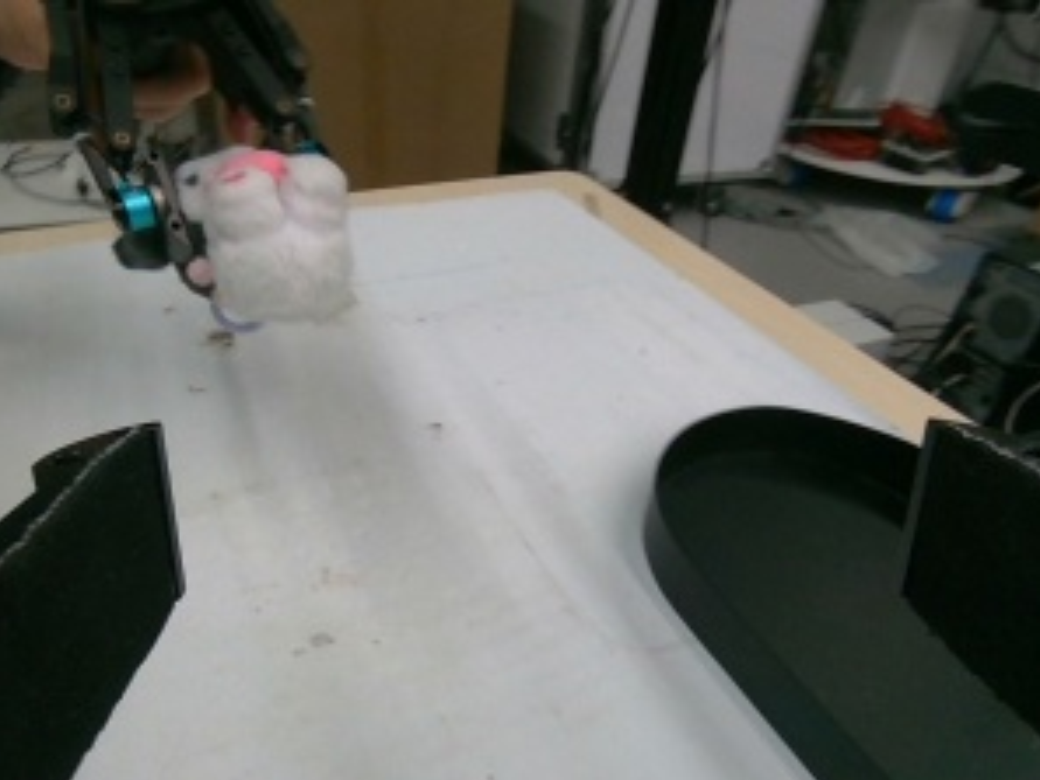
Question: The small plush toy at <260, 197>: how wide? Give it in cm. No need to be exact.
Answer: The real width of the small plush toy at <260, 197> is roughly 4 centimeters.

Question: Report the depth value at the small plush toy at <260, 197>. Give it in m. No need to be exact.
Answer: The camera is separated from the small plush toy at <260, 197> by 0.23 meters.

